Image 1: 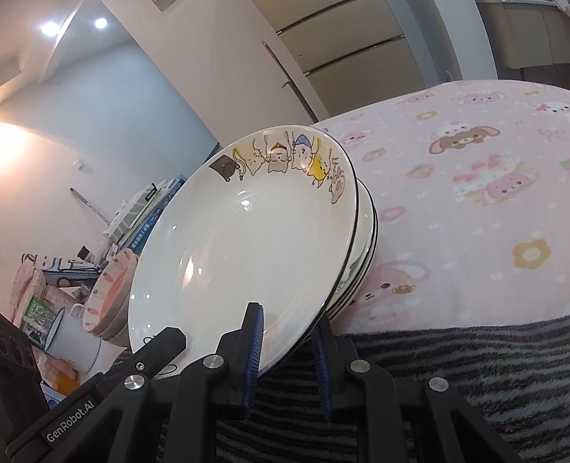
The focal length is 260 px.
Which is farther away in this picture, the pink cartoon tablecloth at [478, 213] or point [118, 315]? point [118, 315]
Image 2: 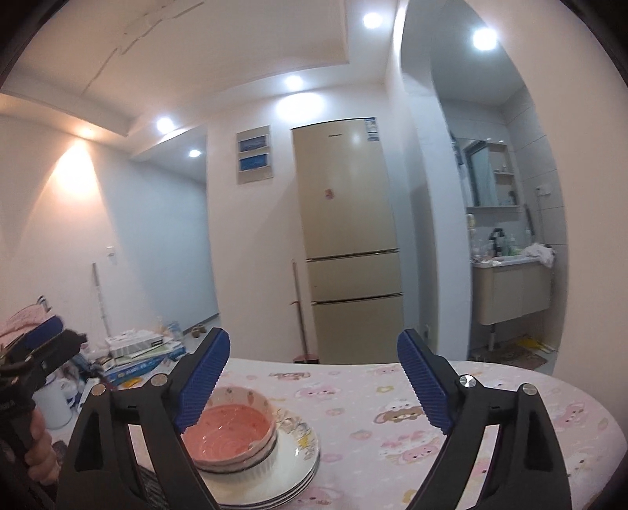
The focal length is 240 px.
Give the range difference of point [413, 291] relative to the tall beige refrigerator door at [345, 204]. 456mm
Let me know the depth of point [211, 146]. 1864mm
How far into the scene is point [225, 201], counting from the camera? 1872mm
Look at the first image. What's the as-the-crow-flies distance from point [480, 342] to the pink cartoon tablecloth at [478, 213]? 117mm
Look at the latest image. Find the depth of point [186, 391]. 64mm
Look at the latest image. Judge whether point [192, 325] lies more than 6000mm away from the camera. no
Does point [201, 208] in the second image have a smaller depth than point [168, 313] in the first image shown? no
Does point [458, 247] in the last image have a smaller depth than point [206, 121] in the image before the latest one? yes
